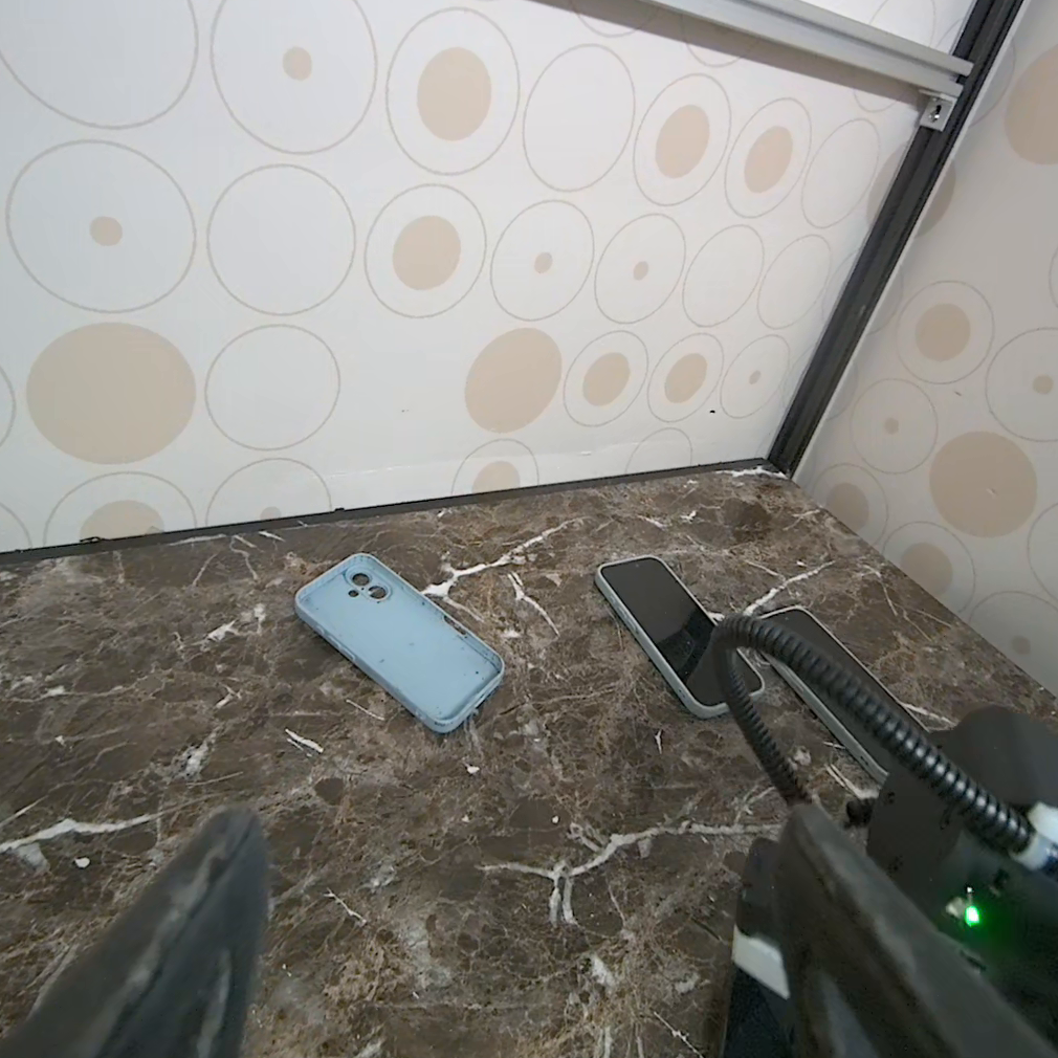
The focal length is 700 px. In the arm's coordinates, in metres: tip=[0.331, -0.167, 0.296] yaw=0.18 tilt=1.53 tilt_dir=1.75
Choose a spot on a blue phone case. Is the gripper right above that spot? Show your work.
Blue phone case: pixel (362, 609)
Where the gripper would land: below the image
Error right in the image ≈ -0.050 m
Error up in the image ≈ 0.341 m
Image right, in the arm's axes = (cos(yaw), sin(yaw)) = (cos(0.18), sin(0.18)) = (0.984, 0.179)
Image up, in the arm's axes = (-sin(yaw), cos(yaw)) = (-0.179, 0.984)
Move = error right × image right + error up × image up = -0.050 × (0.984, 0.179) + 0.341 × (-0.179, 0.984) = (-0.110, 0.327) m
Goal = tip + move = (0.331, -0.167) + (-0.110, 0.327) = (0.221, 0.160) m
Distance to move = √((-0.110)² + 0.327²) = 0.345 m
Lined up (within 0.02 m)? 0.345 ≥ 0.02, so no
